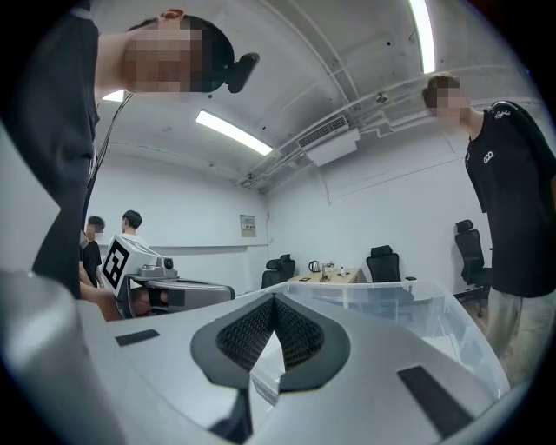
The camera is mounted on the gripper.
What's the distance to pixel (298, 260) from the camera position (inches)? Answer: 115.5
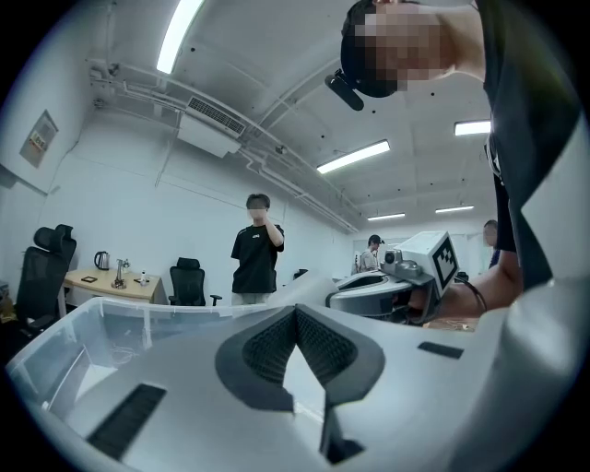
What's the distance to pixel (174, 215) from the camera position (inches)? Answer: 68.3
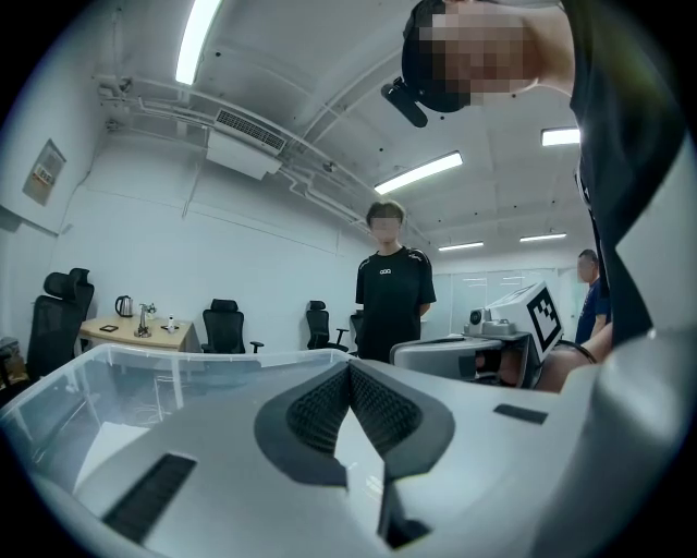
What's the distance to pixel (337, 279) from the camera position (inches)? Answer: 130.2
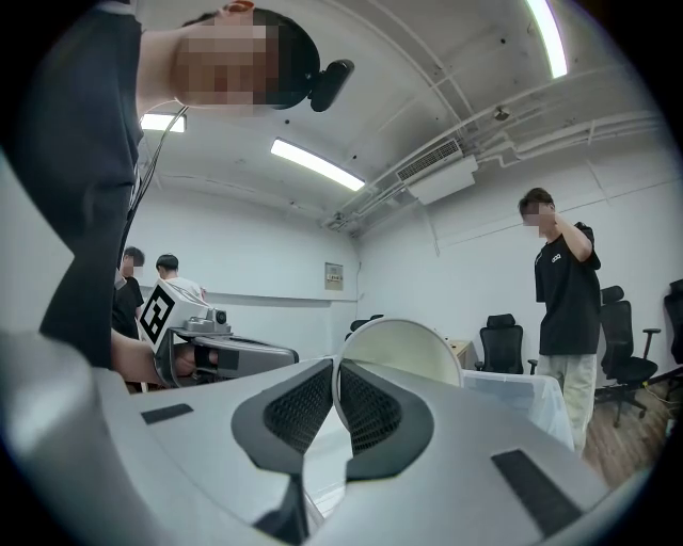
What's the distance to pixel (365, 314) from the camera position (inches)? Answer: 130.6
